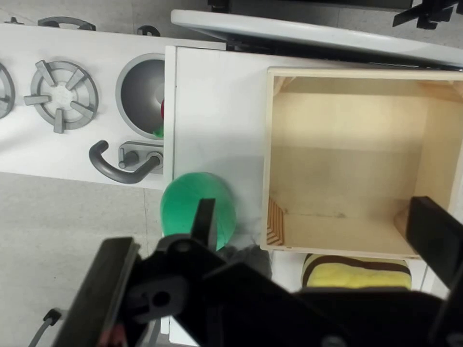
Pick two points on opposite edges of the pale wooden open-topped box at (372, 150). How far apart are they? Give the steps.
Real size ≈ 13.4 cm
Endpoints: (369, 256), (376, 69)
Size in pixels = √((376 - 369)² + (256 - 69)²) = 187 px
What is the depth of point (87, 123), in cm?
70.0
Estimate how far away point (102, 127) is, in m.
0.70
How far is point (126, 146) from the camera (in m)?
0.71
